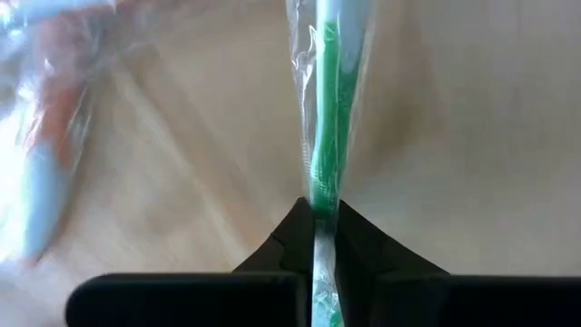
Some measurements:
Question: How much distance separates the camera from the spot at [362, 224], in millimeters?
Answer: 83 mm

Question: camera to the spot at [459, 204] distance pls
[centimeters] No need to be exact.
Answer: 12 cm

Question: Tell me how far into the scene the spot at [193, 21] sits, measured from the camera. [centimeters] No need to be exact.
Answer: 9 cm

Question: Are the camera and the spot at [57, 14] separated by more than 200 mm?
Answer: No

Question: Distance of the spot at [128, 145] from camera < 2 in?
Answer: No

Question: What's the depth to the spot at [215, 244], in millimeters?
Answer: 128 mm

